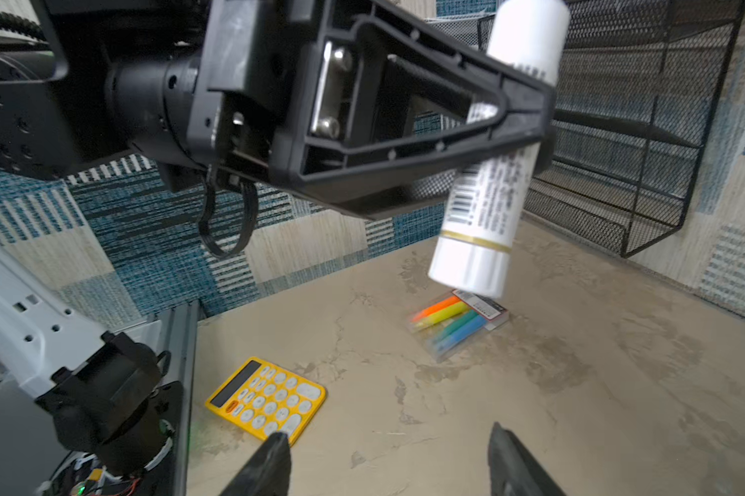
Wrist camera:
Pulled directly away from the camera, would the yellow calculator at x=266, y=399 lead the way ahead of the white glue stick at x=488, y=214?
Options: yes | no
yes
Turn the photo upside down with a half-turn. Is the white glue stick at x=488, y=214 then to the left or right of the yellow calculator at x=266, y=399?
Options: left | right
left
If this photo were converted to a disparity image with closer points shown lighter, which would be darker, the white glue stick at x=488, y=214 or the yellow calculator at x=266, y=399?
Options: the white glue stick | the yellow calculator
the yellow calculator
If a pointer moved straight across the picture from right to left, would it pass the white glue stick at x=488, y=214 before the yellow calculator at x=266, y=399?
Options: no | yes
yes
Suppose the image is a map with north at the top. Is the yellow calculator at x=266, y=399 north of the white glue stick at x=488, y=214?
Options: yes | no
no
